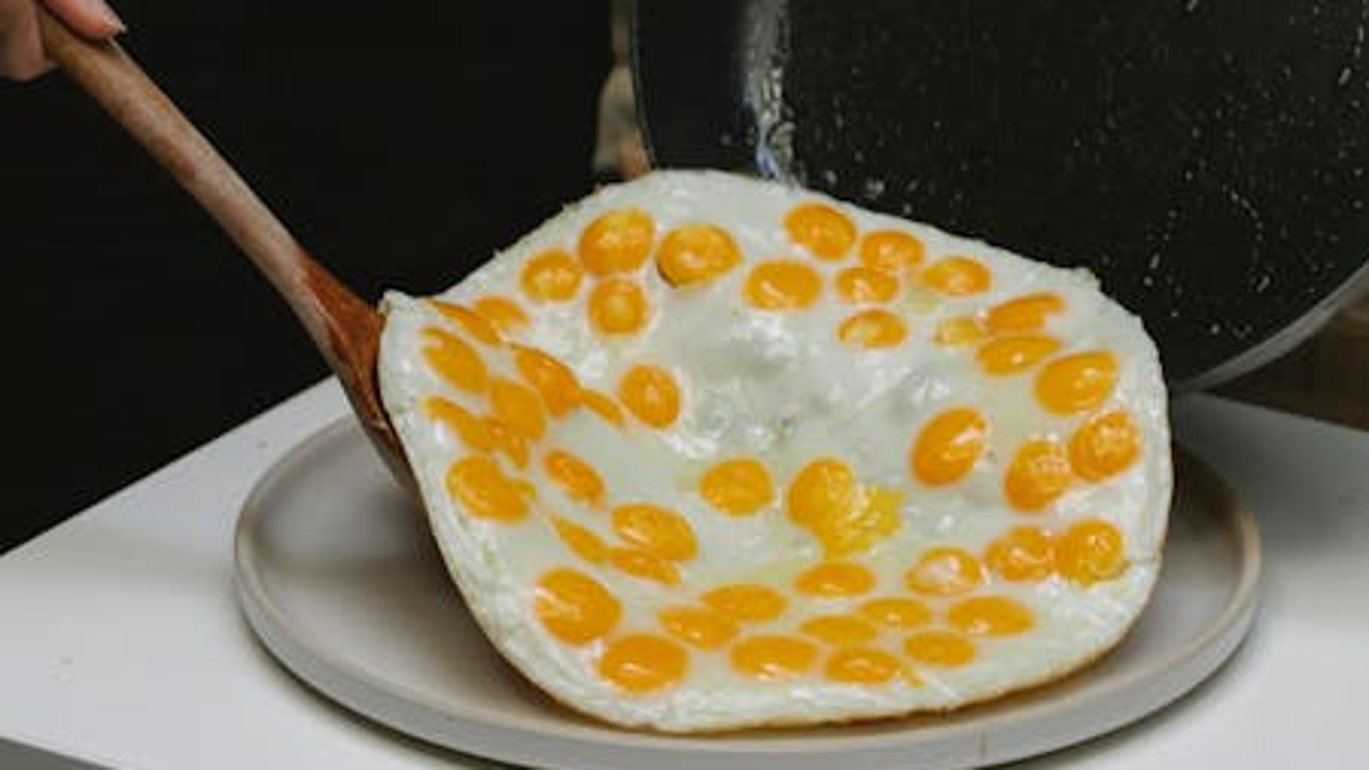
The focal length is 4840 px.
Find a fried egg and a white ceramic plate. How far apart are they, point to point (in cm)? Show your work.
Fried egg: at (783, 458), depth ≈ 134.5 cm
White ceramic plate: at (476, 704), depth ≈ 124.8 cm
Gap across the image ≈ 9.4 cm
Depth gap = 134.5 − 124.8 = 9.7 cm
Total distance = √(gap across the image² + depth gap²) = √(9.4² + 9.7²) = 13.5 cm
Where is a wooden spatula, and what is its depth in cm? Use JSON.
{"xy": [238, 220], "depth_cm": 134.1}
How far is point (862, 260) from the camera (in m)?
1.381
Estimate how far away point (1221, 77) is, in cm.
142.1
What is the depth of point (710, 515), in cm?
132.8
